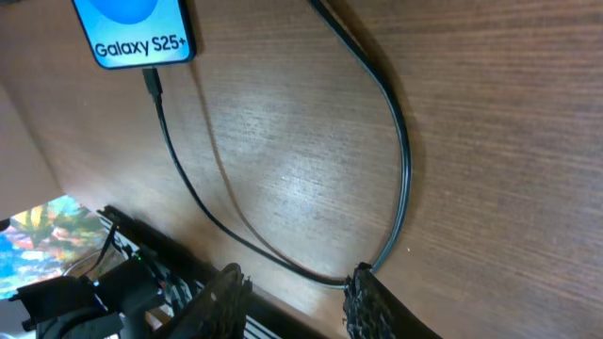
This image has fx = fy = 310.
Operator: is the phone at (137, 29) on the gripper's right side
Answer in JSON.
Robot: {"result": false}
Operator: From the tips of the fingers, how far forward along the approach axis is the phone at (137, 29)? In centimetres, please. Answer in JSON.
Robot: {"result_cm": 16.4}
